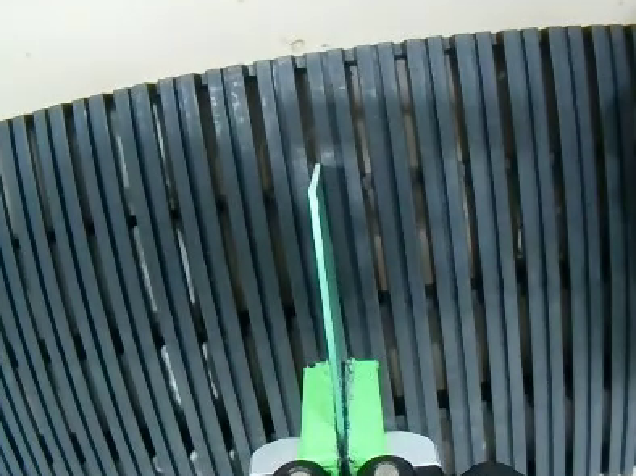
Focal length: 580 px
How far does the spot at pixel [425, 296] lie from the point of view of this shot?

Depth: 19.4 cm.

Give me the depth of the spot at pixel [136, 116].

18.9 cm from the camera.

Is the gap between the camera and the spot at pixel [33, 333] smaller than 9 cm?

nope

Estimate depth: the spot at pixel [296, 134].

18.5 cm, roughly.

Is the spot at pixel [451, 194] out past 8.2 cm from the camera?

yep

